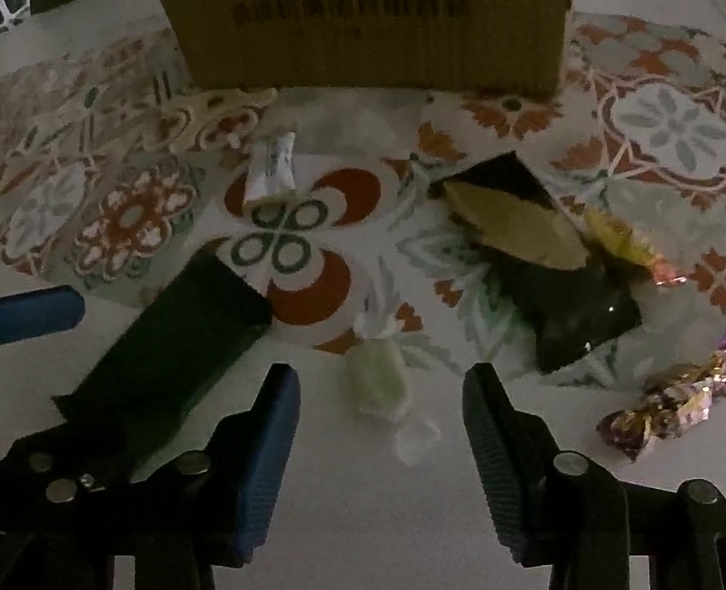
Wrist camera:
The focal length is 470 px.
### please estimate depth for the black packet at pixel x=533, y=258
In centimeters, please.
15.0 centimeters

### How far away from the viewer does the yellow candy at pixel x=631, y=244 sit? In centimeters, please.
13.6 centimeters

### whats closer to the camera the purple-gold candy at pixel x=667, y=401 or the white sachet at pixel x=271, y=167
the purple-gold candy

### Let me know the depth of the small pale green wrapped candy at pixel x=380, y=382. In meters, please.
0.138 meters

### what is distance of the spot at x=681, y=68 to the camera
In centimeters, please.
21.5 centimeters

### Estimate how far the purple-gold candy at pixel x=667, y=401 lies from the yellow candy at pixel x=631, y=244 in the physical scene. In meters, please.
0.055 meters

